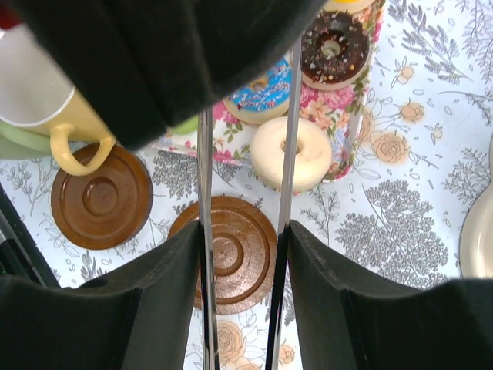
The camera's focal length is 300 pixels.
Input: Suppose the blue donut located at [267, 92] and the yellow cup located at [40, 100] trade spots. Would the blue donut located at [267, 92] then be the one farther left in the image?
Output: Yes
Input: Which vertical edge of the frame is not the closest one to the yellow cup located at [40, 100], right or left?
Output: Right
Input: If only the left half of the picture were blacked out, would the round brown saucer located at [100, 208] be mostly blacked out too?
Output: Yes
